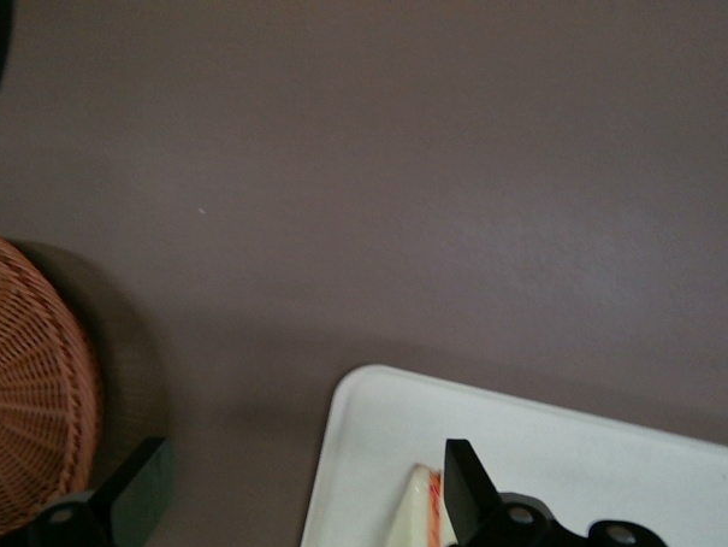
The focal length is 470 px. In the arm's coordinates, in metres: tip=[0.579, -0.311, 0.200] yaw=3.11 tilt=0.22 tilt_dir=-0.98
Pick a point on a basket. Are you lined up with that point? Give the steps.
Basket: pixel (18, 410)
Spot straight below the gripper: (363, 367)
Gap right in the picture ≈ -0.283 m
Gap up in the picture ≈ -0.034 m
Picture right, in the arm's axes = (cos(yaw), sin(yaw)) = (cos(3.11), sin(3.11)) = (-1.000, 0.032)
Picture up, in the arm's axes = (-sin(yaw), cos(yaw)) = (-0.032, -1.000)
Move = gap right · picture right + gap up · picture up = -0.283 · (-1.000, 0.032) + (-0.034) · (-0.032, -1.000) = (0.284, 0.025) m
New position = tip + move = (0.579, -0.311) + (0.284, 0.025) = (0.863, -0.286) m
Length of the move = √(0.284² + 0.025²) = 0.285 m
Lined up (within 0.02 m)? 0.285 ≥ 0.02, so no
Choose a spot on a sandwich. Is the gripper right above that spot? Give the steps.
Sandwich: pixel (415, 531)
Spot straight below the gripper: (363, 367)
Gap right in the picture ≈ 0.038 m
Gap up in the picture ≈ -0.122 m
Picture right, in the arm's axes = (cos(yaw), sin(yaw)) = (cos(3.11), sin(3.11)) = (-1.000, 0.032)
Picture up, in the arm's axes = (-sin(yaw), cos(yaw)) = (-0.032, -1.000)
Move = gap right · picture right + gap up · picture up = 0.038 · (-1.000, 0.032) + (-0.122) · (-0.032, -1.000) = (-0.034, 0.123) m
New position = tip + move = (0.579, -0.311) + (-0.034, 0.123) = (0.545, -0.188) m
Length of the move = √((-0.034)² + 0.123²) = 0.128 m
Lined up (within 0.02 m)? 0.128 ≥ 0.02, so no
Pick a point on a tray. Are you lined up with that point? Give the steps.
Tray: pixel (584, 447)
Spot straight below the gripper: (363, 367)
Gap right in the picture ≈ 0.161 m
Gap up in the picture ≈ -0.059 m
Picture right, in the arm's axes = (cos(yaw), sin(yaw)) = (cos(3.11), sin(3.11)) = (-1.000, 0.032)
Picture up, in the arm's axes = (-sin(yaw), cos(yaw)) = (-0.032, -1.000)
Move = gap right · picture right + gap up · picture up = 0.161 · (-1.000, 0.032) + (-0.059) · (-0.032, -1.000) = (-0.159, 0.064) m
New position = tip + move = (0.579, -0.311) + (-0.159, 0.064) = (0.420, -0.247) m
Length of the move = √((-0.159)² + 0.064²) = 0.171 m
Lined up (within 0.02 m)? 0.171 ≥ 0.02, so no
